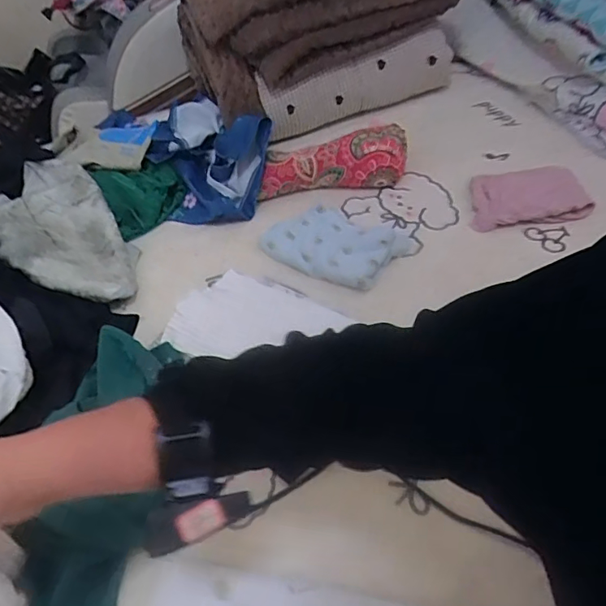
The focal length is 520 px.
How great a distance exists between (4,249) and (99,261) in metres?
0.127

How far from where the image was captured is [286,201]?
0.910m

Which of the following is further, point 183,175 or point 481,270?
point 183,175

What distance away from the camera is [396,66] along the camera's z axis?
1.017 meters

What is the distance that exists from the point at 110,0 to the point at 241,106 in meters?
0.660

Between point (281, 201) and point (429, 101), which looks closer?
point (281, 201)

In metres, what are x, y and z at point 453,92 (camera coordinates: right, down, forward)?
(0.328, -0.458, 1.122)

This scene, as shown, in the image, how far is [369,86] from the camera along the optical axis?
1031 millimetres

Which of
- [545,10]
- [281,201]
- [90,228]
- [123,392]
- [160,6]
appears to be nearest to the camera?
[123,392]

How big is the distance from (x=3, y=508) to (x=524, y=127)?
3.401 ft

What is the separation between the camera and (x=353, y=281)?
0.739 meters

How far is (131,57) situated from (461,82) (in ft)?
2.395

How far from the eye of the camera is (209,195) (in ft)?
2.890

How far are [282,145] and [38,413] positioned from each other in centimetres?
69.2

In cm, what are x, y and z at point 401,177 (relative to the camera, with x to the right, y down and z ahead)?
(17.2, -21.9, 89.9)

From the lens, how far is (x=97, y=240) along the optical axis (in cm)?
80.3

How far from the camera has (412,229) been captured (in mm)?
816

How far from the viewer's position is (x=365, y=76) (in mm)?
1015

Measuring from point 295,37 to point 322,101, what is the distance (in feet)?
0.424

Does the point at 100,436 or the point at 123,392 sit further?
the point at 123,392

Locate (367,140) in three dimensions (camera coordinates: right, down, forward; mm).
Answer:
(110, -275, 877)

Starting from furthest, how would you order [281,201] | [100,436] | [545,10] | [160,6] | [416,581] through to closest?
[160,6] > [545,10] > [281,201] > [416,581] > [100,436]

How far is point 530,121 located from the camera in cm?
100.2
